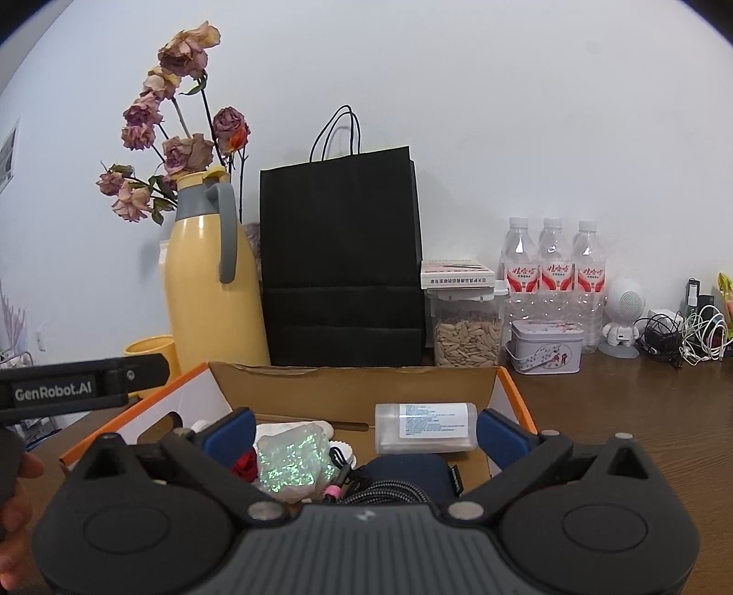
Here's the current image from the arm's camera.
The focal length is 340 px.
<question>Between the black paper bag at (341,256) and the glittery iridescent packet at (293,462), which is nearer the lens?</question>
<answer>the glittery iridescent packet</answer>
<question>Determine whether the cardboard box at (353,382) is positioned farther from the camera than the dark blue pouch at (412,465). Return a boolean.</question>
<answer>true</answer>
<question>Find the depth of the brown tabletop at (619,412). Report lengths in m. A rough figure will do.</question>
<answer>0.32 metres</answer>
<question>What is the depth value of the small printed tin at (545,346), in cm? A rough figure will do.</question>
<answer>44 centimetres</answer>
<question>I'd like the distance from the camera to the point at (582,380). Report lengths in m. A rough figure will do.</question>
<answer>0.41 metres</answer>
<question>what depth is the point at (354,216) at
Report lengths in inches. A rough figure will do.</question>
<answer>19 inches</answer>
